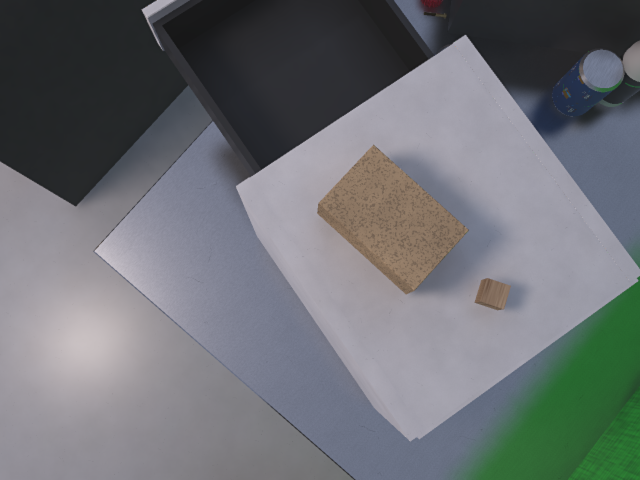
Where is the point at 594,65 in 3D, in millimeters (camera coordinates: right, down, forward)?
(395, -251, 1033)

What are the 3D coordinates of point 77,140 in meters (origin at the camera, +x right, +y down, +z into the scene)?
(-0.525, -0.215, 1.556)

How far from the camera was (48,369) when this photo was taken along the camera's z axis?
5.737ft

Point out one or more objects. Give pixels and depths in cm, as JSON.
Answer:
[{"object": "cube", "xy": [492, 294], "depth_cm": 71.9}]

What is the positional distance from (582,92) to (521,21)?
144mm

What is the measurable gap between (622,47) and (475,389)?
682mm

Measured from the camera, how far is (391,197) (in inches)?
27.39

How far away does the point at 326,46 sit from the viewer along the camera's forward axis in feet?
2.934

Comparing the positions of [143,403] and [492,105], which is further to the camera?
[143,403]

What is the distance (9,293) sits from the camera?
177.2 cm

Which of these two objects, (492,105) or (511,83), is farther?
(511,83)

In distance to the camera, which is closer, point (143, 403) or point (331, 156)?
point (331, 156)

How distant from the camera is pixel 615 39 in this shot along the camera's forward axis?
110.6 centimetres

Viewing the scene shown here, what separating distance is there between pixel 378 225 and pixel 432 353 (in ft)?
0.488

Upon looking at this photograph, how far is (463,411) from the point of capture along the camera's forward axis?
1.080 metres

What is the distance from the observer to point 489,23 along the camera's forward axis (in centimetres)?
111.2

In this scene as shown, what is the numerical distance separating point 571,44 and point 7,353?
143.7 centimetres

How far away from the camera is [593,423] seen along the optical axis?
108.2 centimetres
